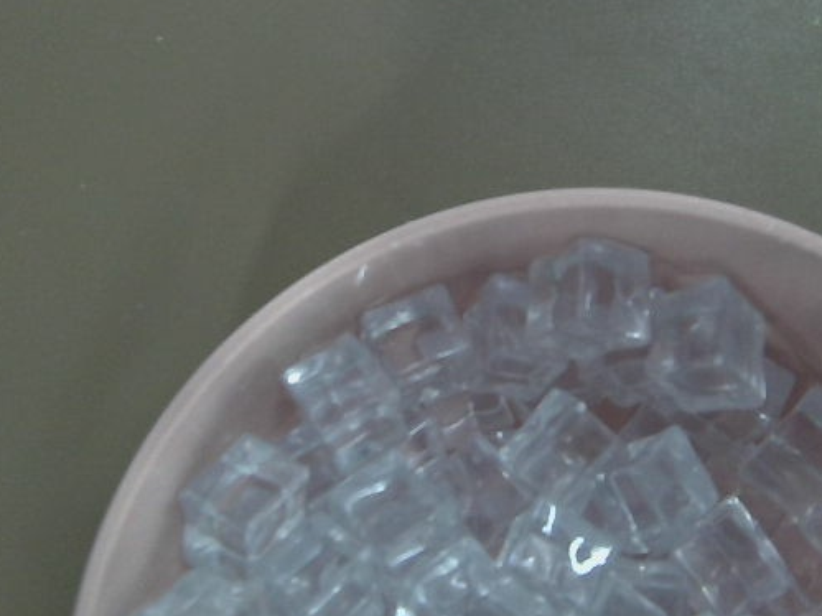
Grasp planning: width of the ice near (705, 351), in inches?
Approximately 1.0 inches.

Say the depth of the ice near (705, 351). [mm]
Approximately 180 millimeters.

